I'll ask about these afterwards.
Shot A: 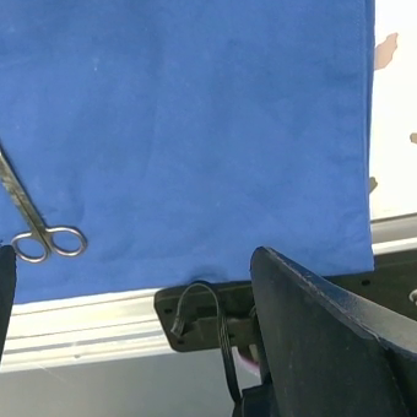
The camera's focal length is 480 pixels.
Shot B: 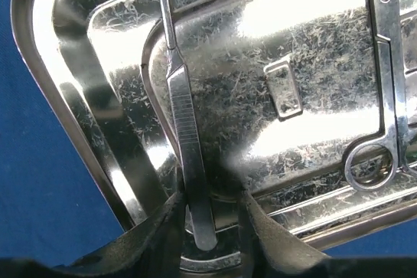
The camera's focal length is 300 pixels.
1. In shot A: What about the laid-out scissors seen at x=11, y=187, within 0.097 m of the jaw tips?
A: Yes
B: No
B
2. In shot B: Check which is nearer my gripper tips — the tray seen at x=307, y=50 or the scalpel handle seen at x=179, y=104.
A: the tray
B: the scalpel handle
B
